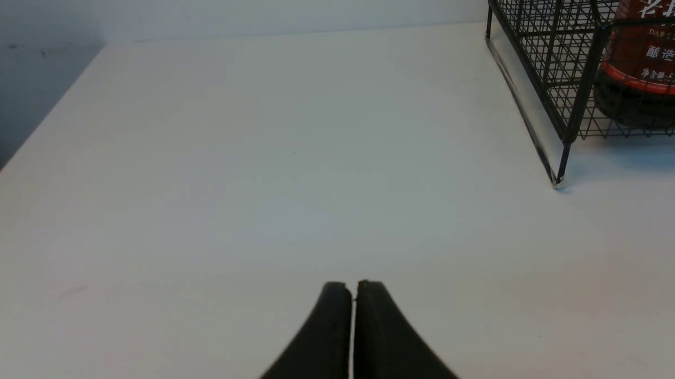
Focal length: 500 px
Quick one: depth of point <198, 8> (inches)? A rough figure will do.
22
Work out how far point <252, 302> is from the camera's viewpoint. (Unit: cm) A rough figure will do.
29
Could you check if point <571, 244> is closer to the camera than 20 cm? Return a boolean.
False
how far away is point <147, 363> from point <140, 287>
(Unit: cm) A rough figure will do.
6
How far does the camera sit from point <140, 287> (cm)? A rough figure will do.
31
